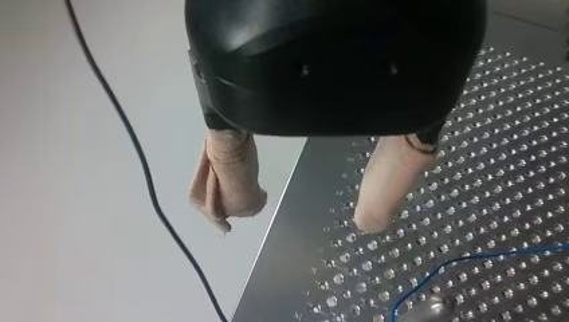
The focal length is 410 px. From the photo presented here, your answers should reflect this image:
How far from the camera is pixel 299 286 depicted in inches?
13.80

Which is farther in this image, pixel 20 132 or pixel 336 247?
pixel 20 132

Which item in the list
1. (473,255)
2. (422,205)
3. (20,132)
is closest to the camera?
(473,255)

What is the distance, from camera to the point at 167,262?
1.182 feet

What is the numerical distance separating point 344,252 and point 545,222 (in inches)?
7.83

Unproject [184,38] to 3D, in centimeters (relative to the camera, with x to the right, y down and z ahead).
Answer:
(-12.7, -16.4, 49.5)

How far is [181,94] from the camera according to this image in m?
0.45

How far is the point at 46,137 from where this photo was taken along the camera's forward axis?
1.372 feet

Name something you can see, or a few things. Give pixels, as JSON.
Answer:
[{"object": "blue cable", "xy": [503, 254]}]

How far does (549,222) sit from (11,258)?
0.49m

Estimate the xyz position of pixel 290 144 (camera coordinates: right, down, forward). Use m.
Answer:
(0.001, -0.031, 0.426)

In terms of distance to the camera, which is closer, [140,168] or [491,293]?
[491,293]

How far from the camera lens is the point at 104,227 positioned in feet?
1.23

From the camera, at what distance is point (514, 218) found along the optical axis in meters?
0.39

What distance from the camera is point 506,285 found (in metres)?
0.36

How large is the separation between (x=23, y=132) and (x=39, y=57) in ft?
0.34

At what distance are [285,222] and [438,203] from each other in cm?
14.9

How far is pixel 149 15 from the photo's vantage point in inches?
20.12
